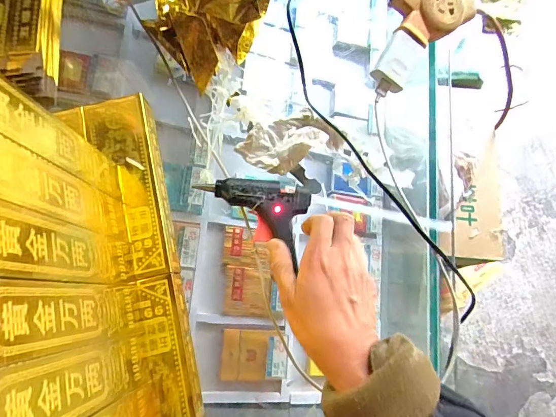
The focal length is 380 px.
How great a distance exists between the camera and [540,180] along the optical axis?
1.281 m

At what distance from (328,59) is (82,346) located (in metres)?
0.572

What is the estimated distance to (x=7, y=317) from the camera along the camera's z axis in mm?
193

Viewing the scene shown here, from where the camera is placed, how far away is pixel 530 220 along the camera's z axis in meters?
1.243

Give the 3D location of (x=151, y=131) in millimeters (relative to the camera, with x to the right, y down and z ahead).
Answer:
(-139, -84, 419)

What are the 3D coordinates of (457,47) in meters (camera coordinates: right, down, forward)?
(0.343, -0.307, 0.731)

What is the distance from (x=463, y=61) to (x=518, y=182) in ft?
2.355

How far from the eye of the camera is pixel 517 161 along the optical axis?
51.05 inches

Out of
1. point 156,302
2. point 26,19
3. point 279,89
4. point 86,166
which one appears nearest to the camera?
point 86,166

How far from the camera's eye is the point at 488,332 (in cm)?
118.0

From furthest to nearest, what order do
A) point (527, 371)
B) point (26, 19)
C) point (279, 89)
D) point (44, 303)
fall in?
point (527, 371) → point (279, 89) → point (26, 19) → point (44, 303)

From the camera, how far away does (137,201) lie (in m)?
0.389

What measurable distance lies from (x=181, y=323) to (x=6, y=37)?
14.70 inches

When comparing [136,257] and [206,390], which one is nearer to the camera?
[136,257]

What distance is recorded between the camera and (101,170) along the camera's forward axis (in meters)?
0.357

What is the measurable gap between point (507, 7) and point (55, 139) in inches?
60.20

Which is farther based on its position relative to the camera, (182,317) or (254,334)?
(254,334)

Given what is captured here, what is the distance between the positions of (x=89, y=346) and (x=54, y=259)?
65 mm

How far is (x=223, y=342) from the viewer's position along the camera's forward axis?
1.678ft

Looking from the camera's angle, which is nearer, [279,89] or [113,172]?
[113,172]

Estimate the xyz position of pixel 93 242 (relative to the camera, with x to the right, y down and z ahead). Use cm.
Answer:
(-14.5, 2.7, 29.9)

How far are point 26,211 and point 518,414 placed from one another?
1.375 metres

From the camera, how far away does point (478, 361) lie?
1.149 m
